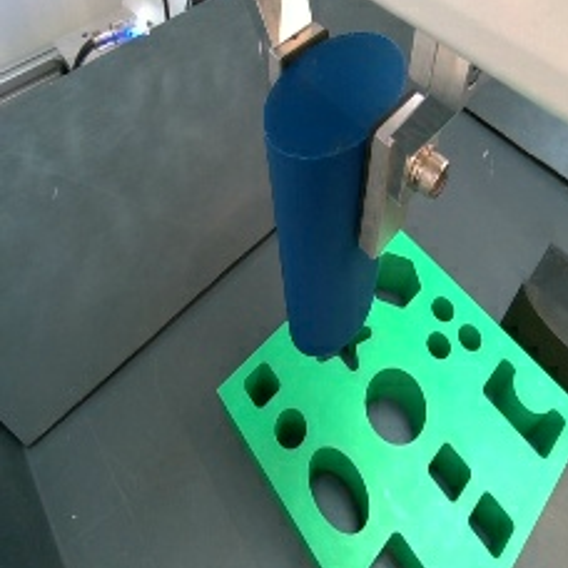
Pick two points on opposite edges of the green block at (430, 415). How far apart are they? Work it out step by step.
True span ≈ 22.8 cm
Endpoints: (305, 541), (509, 337)
Span in pixels = √((509 - 305)² + (541 - 337)²) = 288 px
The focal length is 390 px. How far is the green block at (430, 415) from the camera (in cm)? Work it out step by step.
Depth = focal length · true span / span in pixels = 390 · 22.8 / 288 = 30.9 cm
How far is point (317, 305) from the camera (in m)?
0.161
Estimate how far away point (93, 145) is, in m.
0.564
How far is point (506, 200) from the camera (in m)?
0.515
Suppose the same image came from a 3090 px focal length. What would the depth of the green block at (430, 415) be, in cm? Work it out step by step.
Depth = focal length · true span / span in pixels = 3090 · 22.8 / 288 = 244.6 cm
